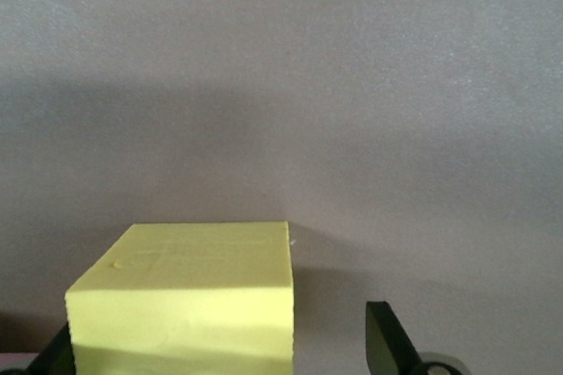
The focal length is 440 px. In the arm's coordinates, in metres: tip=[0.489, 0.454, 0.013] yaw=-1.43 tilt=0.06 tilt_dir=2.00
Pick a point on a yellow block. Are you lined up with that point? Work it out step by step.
Yellow block: pixel (189, 318)
Where the gripper would land: (235, 310)
Gap right in the picture ≈ -0.006 m
Gap up in the picture ≈ 0.023 m
Picture right, in the arm's axes = (cos(yaw), sin(yaw)) = (cos(-1.43), sin(-1.43)) = (0.140, -0.990)
Picture up, in the arm's axes = (-sin(yaw), cos(yaw)) = (0.990, 0.140)
Move = gap right * picture right + gap up * picture up = -0.006 * (0.140, -0.990) + 0.023 * (0.990, 0.140) = (0.022, 0.009) m
Target = tip + move = (0.489, 0.454) + (0.022, 0.009) = (0.511, 0.463) m
Length of the move = sqrt(0.022^2 + 0.009^2) = 0.024 m
Lined up (within 0.02 m)? 0.024 >= 0.02, so no
